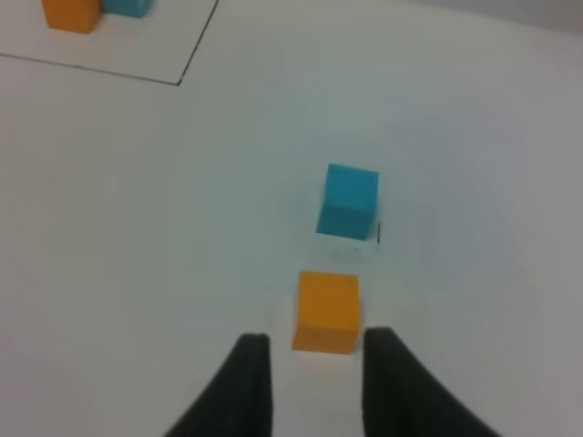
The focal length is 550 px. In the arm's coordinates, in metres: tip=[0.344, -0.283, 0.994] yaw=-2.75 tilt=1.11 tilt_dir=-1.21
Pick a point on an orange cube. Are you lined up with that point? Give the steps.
Orange cube: at (326, 311)
Spot straight below the gripper: below the image
Error right in the image ≈ 0.038 m
Error up in the image ≈ 0.128 m
Image right, in the arm's axes = (cos(yaw), sin(yaw)) = (cos(-2.75), sin(-2.75)) = (-0.924, -0.382)
Image up, in the arm's axes = (-sin(yaw), cos(yaw)) = (0.382, -0.924)
Move = error right × image right + error up × image up = 0.038 × (-0.924, -0.382) + 0.128 × (0.382, -0.924) = (0.014, -0.133) m
Goal = tip + move = (0.344, -0.283) + (0.014, -0.133) = (0.358, -0.416) m
Length of the move = √(0.014² + (-0.133)²) = 0.134 m
Lined up (within 0.02 m)? 0.134 ≥ 0.02, so no
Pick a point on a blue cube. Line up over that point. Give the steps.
Blue cube: at (348, 200)
Spot straight below the gripper: below the image
Error right in the image ≈ 0.059 m
Error up in the image ≈ 0.223 m
Image right, in the arm's axes = (cos(yaw), sin(yaw)) = (cos(-2.75), sin(-2.75)) = (-0.924, -0.382)
Image up, in the arm's axes = (-sin(yaw), cos(yaw)) = (0.382, -0.924)
Move = error right × image right + error up × image up = 0.059 × (-0.924, -0.382) + 0.223 × (0.382, -0.924) = (0.031, -0.229) m
Goal = tip + move = (0.344, -0.283) + (0.031, -0.229) = (0.375, -0.512) m
Length of the move = √(0.031² + (-0.229)²) = 0.231 m
Lined up to begin with (within 0.02 m)? 0.231 ≥ 0.02, so no
